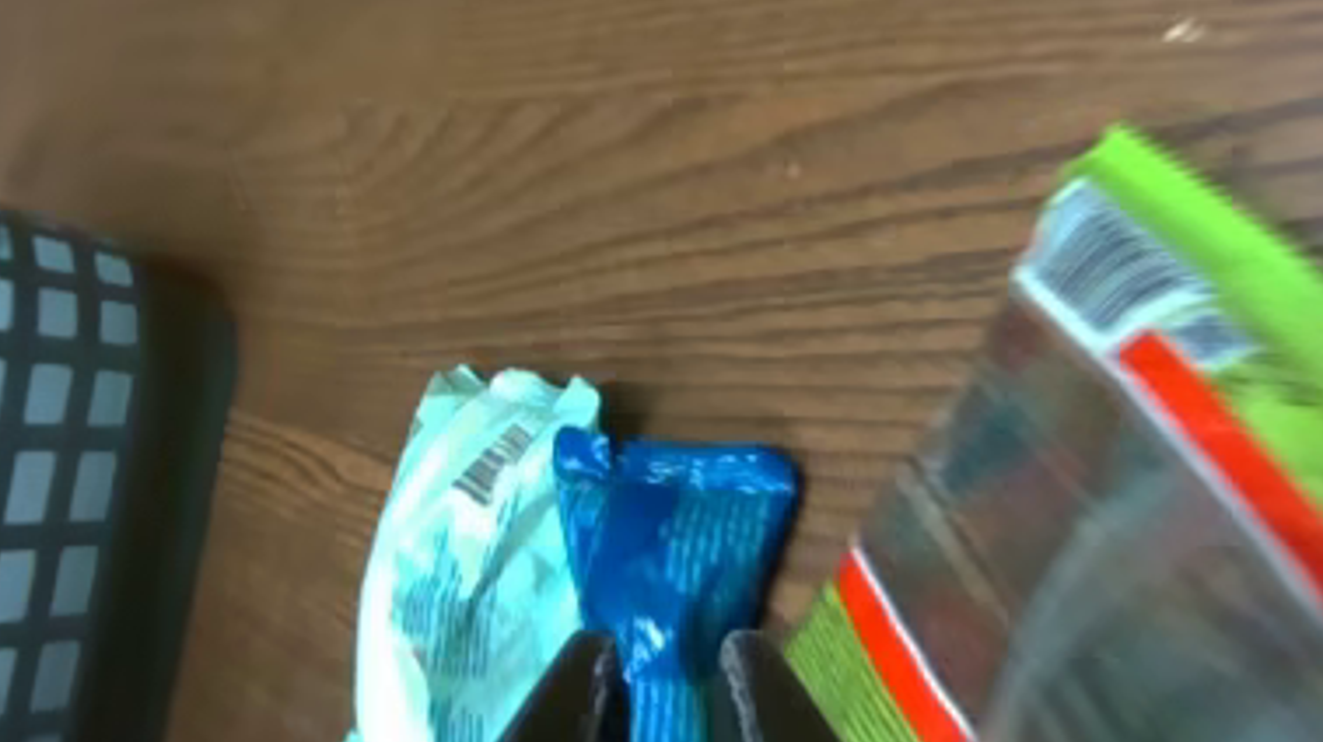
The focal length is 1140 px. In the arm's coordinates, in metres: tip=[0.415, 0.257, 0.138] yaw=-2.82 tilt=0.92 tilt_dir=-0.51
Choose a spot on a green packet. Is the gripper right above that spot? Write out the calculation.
Green packet: at (1226, 659)
Going straight down, the gripper lands at: (1097, 615)
Gap right in the image ≈ 0.016 m
Gap up in the image ≈ -0.004 m
Image right, in the arm's axes = (cos(yaw), sin(yaw)) = (cos(-2.82), sin(-2.82)) = (-0.949, -0.316)
Image up, in the arm's axes = (-sin(yaw), cos(yaw)) = (0.316, -0.949)
Move = gap right × image right + gap up × image up = 0.016 × (-0.949, -0.316) + (-0.004) × (0.316, -0.949) = (-0.016, -0.001) m
New position = tip + move = (0.415, 0.257) + (-0.016, -0.001) = (0.399, 0.256) m
Length of the move = √((-0.016)² + (-0.001)²) = 0.016 m
Lined up (within 0.02 m)? 0.016 < 0.02, so yes
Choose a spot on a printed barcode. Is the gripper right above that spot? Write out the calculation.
Printed barcode: at (1104, 267)
Going straight down, the gripper lands at: (1097, 615)
Gap right in the image ≈ -0.005 m
Gap up in the image ≈ 0.055 m
Image right, in the arm's axes = (cos(yaw), sin(yaw)) = (cos(-2.82), sin(-2.82)) = (-0.949, -0.316)
Image up, in the arm's axes = (-sin(yaw), cos(yaw)) = (0.316, -0.949)
Move = gap right × image right + gap up × image up = -0.005 × (-0.949, -0.316) + 0.055 × (0.316, -0.949) = (0.022, -0.051) m
New position = tip + move = (0.415, 0.257) + (0.022, -0.051) = (0.437, 0.206) m
Length of the move = √(0.022² + (-0.051)²) = 0.056 m
Lined up (within 0.02 m)? 0.056 ≥ 0.02, so no
